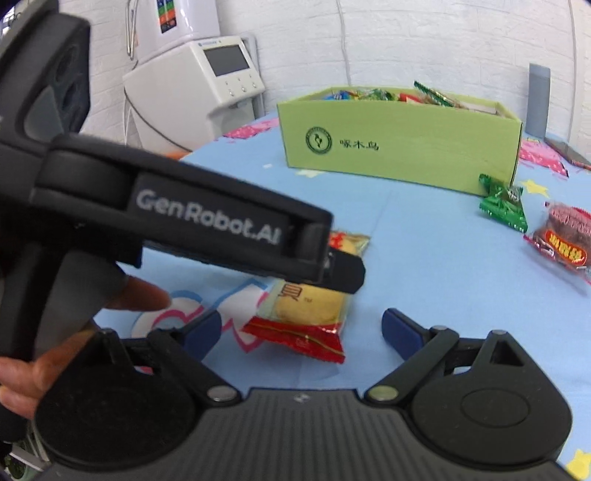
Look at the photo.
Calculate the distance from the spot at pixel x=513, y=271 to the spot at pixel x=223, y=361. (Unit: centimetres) Approx. 22.0 centimetres
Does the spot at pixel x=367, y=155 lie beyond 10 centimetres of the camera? Yep
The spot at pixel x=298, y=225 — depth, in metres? Approx. 0.087 metres
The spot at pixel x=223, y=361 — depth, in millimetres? Approx. 152 millimetres
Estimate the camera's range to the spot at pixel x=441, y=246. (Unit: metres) Approx. 0.204 metres
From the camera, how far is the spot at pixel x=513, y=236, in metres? Approx. 0.199 metres
